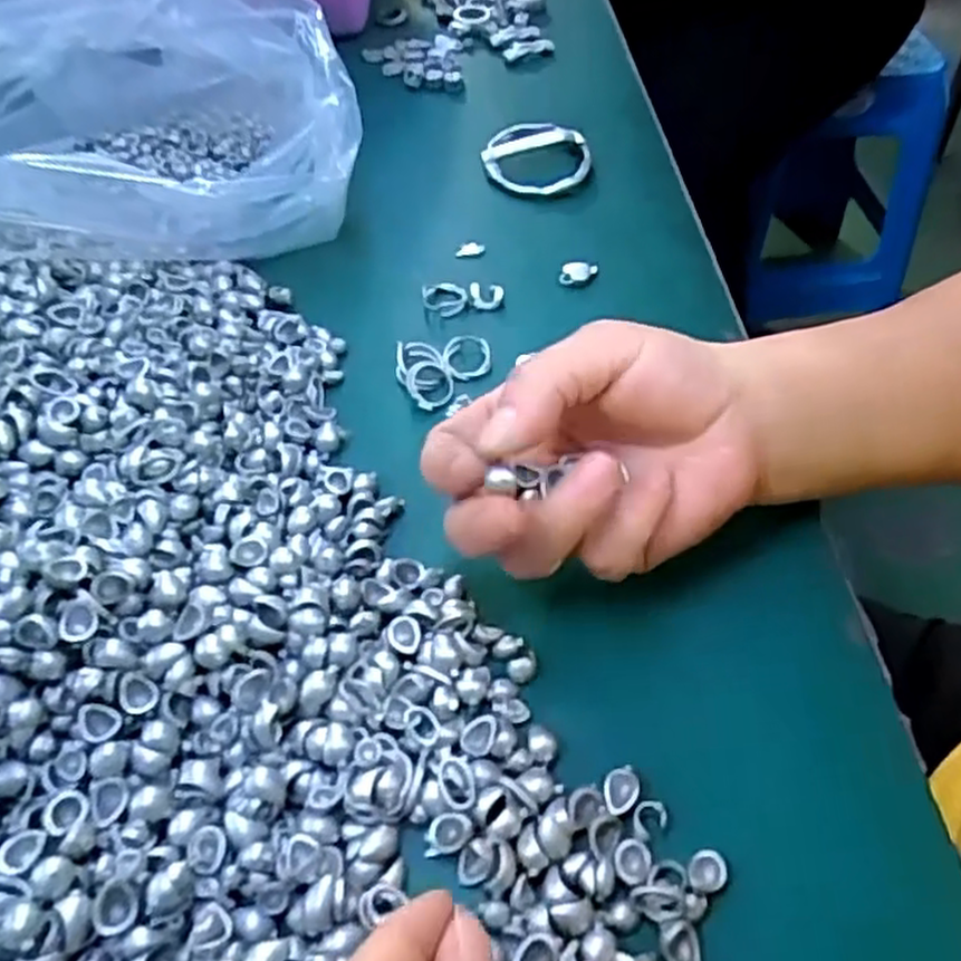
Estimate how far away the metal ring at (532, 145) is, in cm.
47.2
